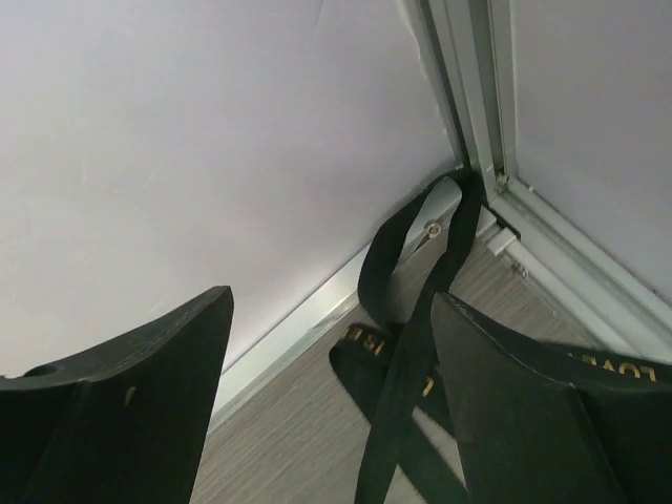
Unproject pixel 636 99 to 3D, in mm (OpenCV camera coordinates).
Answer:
(103, -52, 140)

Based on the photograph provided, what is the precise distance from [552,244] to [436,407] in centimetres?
12.9

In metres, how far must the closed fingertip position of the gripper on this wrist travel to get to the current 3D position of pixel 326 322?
0.15

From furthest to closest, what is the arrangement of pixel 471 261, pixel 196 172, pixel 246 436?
pixel 246 436
pixel 471 261
pixel 196 172

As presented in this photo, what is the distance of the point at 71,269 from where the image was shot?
17.7 centimetres

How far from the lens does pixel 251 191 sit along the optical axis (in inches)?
8.04

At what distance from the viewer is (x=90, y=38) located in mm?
121

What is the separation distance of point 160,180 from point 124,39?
0.06m

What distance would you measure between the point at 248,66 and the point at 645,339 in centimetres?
24.8

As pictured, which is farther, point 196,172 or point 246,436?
point 246,436

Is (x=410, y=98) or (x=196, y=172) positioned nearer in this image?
(x=196, y=172)

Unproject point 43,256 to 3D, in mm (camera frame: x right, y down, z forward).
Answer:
(-119, 2, 165)

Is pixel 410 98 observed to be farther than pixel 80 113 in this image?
Yes

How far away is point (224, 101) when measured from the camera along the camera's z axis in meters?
0.16

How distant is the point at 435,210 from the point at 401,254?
1.58 inches

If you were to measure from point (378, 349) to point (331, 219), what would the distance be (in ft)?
0.29

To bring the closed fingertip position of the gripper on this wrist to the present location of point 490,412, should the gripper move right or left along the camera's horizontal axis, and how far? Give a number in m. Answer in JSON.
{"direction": "right", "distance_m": 0.037}

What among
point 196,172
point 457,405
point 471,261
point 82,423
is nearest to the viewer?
point 82,423

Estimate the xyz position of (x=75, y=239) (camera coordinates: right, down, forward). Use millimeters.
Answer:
(-108, -5, 168)

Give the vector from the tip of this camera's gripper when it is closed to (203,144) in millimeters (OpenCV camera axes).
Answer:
(-53, -62, 20)

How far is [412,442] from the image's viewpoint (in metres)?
0.24

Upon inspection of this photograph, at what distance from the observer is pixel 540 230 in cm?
27.0

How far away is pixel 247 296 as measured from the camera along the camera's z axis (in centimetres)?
27.4

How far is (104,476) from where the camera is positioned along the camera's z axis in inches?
2.82

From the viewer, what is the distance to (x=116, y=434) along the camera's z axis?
0.07 meters

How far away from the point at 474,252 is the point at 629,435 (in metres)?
0.23

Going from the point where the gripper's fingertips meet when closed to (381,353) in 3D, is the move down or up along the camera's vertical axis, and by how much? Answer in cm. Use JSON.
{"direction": "down", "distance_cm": 4.7}
